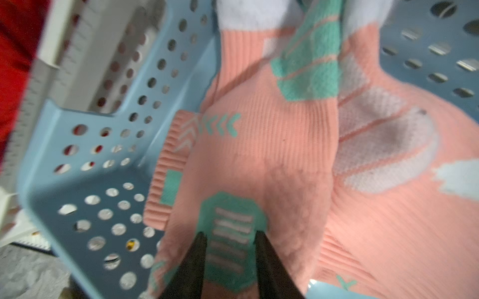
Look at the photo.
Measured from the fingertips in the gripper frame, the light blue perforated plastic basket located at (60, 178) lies 12 cm to the left, 2 cm up and 3 cm forward.
